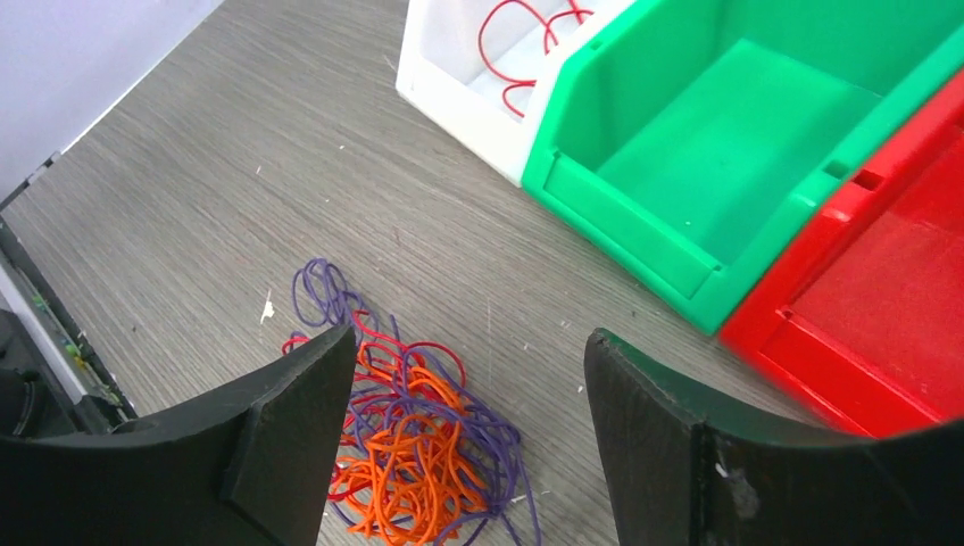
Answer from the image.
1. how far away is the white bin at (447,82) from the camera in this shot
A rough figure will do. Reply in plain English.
The depth is 29 centimeters.
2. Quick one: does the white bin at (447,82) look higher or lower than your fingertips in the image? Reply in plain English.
In the image, the white bin at (447,82) appears higher than the fingertips.
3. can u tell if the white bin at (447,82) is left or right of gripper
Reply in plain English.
I'd say left.
